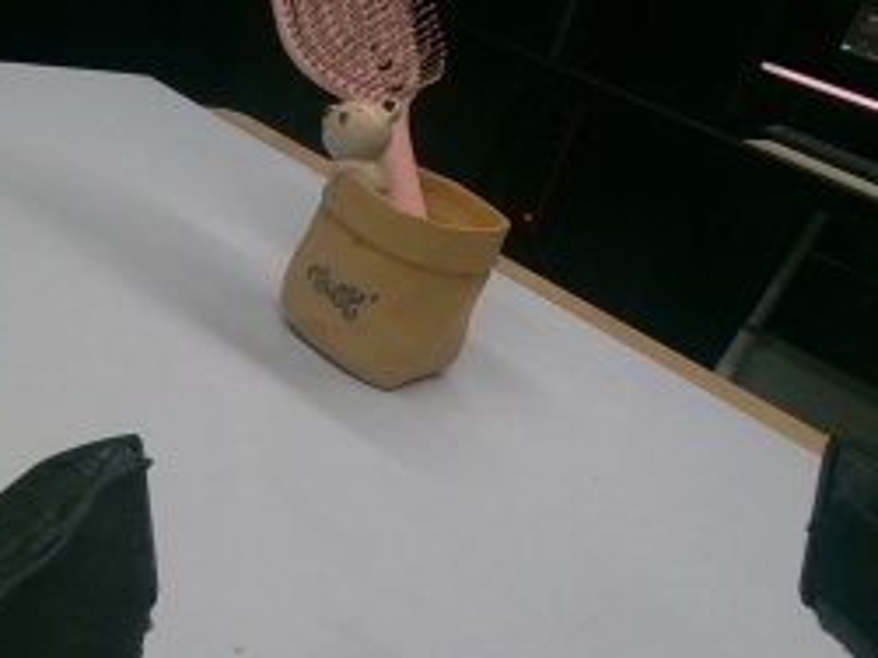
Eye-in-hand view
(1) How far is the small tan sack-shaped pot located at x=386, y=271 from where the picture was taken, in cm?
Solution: About 30.0 cm
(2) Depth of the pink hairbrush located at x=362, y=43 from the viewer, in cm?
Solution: About 32.2 cm
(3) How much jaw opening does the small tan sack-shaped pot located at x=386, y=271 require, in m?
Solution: About 0.077 m
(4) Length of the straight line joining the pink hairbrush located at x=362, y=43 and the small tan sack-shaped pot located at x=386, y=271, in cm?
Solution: About 10.4 cm
